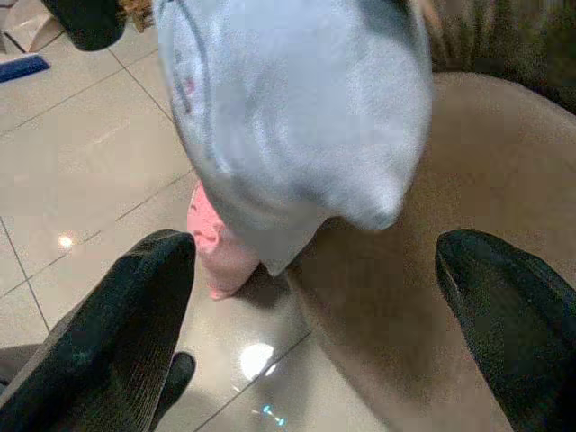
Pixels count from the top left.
### I need the actual distance from the pink pillow at (220,252) to point (503,286), not the on-screen one.
58.5 cm

### whether point (328,293) is farther from the viewer than the pink pillow at (220,252)
Yes or no?
no

### Which of the two, point (243,412) or point (515,26), is further from the camera?
point (243,412)

### Could you check which is nearer to the camera, point (499,149) or point (503,286)?
point (503,286)

### Give me the range from the camera to point (470,346).
8.8 cm

### How far away does point (36,316) sit from the point where this was shot?
87.8 cm

